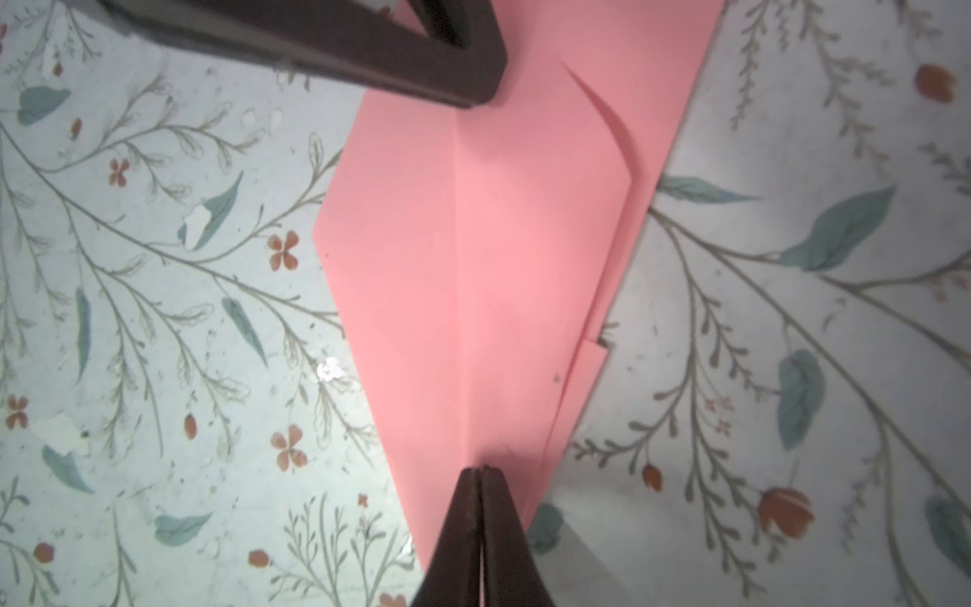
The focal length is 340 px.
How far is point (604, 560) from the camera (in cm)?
9.1
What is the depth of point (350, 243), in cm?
11.3
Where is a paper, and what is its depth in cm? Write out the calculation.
Position in the image: (483, 211)
Endpoints: (326, 201), (613, 296)
Size in pixels = sqrt((613 - 326)**2 + (296 - 201)**2) = 302 px
Real size ~ 9.7 cm
Depth = focal length * real size / size in pixels = 340 * 9.7 / 302 = 10.9 cm
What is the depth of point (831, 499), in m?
0.082
